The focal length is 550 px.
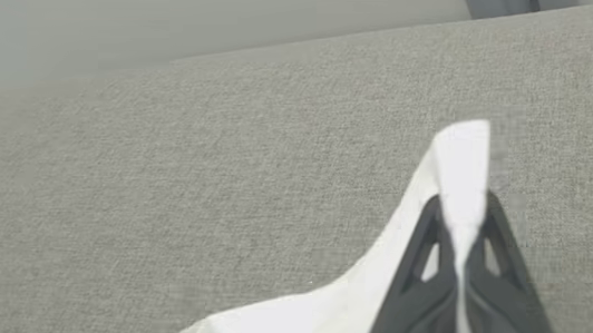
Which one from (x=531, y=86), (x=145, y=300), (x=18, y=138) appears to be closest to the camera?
(x=531, y=86)

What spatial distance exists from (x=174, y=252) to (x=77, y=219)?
6.9cm

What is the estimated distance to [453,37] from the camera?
9.88 inches

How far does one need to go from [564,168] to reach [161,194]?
0.176 metres

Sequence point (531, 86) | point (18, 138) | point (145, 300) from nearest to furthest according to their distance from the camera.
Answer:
point (531, 86) < point (145, 300) < point (18, 138)

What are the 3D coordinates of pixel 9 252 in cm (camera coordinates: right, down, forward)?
(-12.8, 4.0, 29.8)

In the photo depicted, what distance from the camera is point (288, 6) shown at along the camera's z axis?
2.053 feet

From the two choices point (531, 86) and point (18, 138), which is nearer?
point (531, 86)

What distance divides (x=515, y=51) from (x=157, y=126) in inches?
7.27

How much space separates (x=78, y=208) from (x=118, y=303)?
0.235 feet

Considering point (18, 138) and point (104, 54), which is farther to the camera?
point (104, 54)

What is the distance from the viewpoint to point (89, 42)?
80.0cm

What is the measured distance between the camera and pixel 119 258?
254 millimetres

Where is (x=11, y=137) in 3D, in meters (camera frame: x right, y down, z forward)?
(-0.165, -0.018, 0.385)

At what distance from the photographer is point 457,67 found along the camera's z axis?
9.15 inches

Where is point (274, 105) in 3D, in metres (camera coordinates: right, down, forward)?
(-0.009, -0.029, 0.276)

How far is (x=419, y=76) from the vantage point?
24.0 cm

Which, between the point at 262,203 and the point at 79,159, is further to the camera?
the point at 79,159

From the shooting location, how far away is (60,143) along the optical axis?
0.346 meters

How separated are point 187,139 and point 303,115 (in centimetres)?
6.2

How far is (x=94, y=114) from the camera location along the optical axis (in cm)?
35.7

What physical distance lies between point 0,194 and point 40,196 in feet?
0.115

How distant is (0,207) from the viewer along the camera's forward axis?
32.8cm
